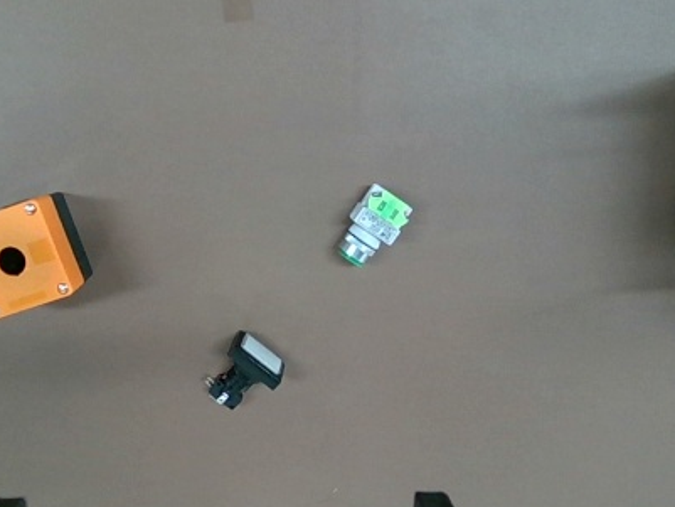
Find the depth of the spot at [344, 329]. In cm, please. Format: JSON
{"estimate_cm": 56.9}
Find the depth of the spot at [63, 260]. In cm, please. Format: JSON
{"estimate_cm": 46.8}
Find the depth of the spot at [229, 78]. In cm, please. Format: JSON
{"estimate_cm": 51.6}
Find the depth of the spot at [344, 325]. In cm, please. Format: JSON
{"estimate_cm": 56.9}
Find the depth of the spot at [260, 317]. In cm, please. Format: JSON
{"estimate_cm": 55.8}
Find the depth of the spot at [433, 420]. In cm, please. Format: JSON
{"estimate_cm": 59.7}
